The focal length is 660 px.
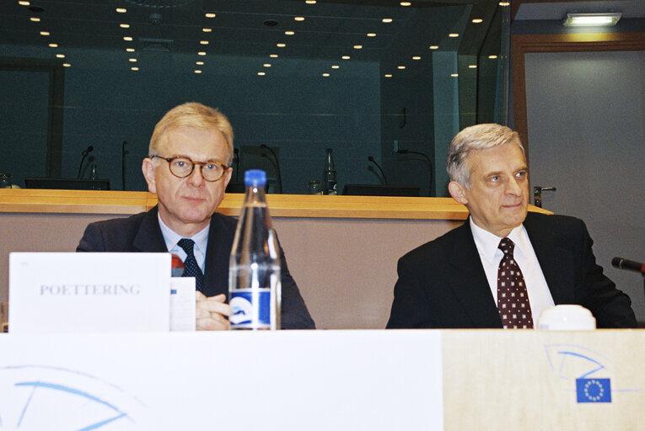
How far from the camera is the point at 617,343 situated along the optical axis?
72 centimetres

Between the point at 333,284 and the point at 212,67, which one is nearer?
the point at 333,284

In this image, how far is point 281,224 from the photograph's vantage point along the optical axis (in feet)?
8.34

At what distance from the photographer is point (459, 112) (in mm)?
3996

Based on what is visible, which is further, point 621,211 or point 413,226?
point 621,211

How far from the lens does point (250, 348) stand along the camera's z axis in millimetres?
677

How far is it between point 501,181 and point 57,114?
10.4 ft

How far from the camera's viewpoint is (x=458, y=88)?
407 cm

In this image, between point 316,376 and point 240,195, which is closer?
point 316,376

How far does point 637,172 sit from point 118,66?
3.74 meters

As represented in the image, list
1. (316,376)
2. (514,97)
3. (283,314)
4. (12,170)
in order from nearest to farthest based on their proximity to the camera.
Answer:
(316,376) < (283,314) < (12,170) < (514,97)

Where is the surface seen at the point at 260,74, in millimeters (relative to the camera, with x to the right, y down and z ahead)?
(-408, -923, 4336)

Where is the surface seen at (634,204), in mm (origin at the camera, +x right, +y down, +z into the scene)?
(2300, -84, 4891)

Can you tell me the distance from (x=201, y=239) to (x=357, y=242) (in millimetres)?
985

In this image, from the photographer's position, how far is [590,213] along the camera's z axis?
4.88m

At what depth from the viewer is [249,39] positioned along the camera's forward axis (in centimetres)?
433

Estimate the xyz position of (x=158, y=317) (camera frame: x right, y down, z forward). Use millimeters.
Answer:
(-183, 114, 740)

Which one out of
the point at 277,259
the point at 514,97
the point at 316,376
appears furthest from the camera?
the point at 514,97

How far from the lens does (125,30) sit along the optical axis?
4.16 m

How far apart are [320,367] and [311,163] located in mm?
3528

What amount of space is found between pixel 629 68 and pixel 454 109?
6.02ft

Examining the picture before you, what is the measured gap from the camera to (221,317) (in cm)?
105

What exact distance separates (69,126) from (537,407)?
388cm
